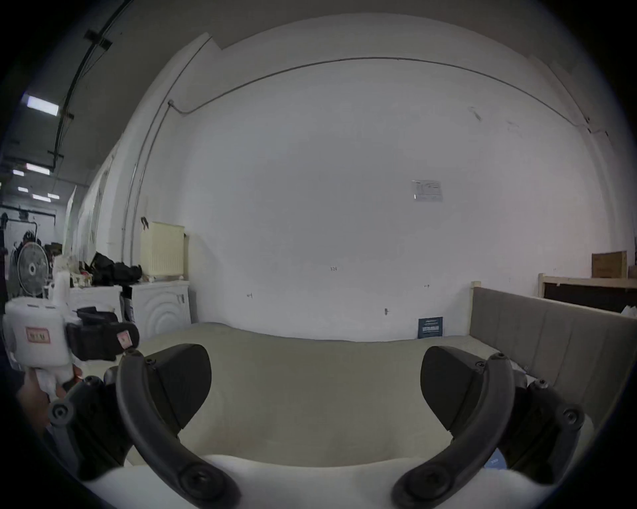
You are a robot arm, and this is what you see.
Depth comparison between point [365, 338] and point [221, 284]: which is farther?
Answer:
Point [221, 284]
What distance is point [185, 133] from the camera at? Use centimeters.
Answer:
Around 174.9 cm
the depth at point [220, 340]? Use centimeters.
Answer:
Around 102.9 cm
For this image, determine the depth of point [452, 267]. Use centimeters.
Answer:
Around 105.7 cm
